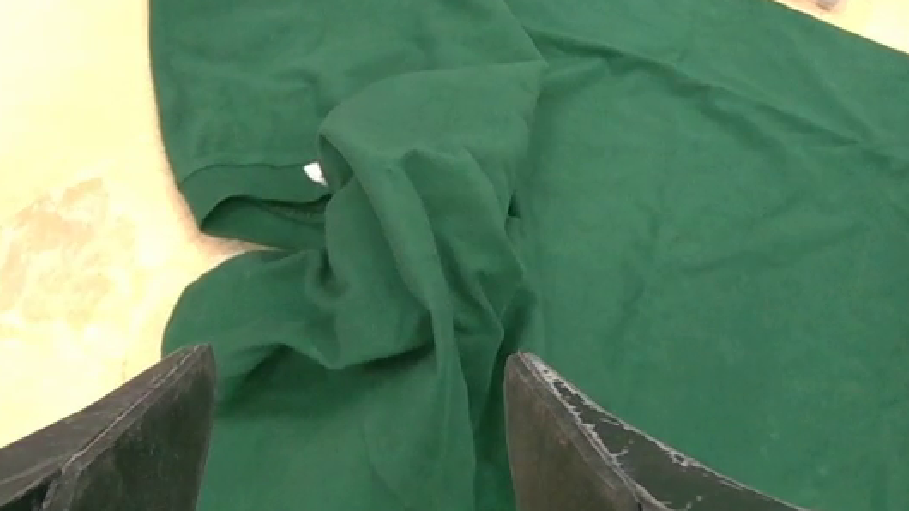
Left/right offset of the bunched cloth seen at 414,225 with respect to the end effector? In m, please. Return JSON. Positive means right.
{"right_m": 0.014}
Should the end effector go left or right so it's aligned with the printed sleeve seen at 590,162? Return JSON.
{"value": null}
